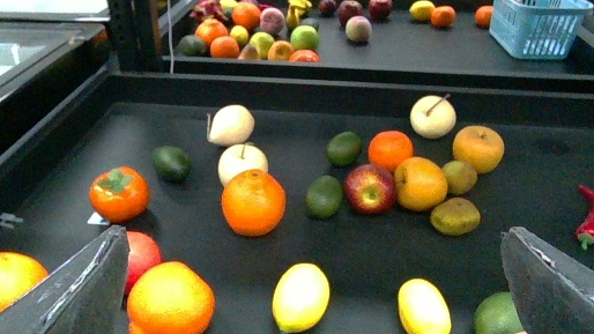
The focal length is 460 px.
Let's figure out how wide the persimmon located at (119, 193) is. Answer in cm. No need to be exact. Probably around 9 centimeters.
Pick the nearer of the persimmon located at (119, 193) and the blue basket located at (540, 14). Going with the persimmon.
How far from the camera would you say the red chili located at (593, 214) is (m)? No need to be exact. Somewhere near 0.76 meters.
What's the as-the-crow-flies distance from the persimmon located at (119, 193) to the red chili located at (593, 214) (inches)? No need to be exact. ~30 inches
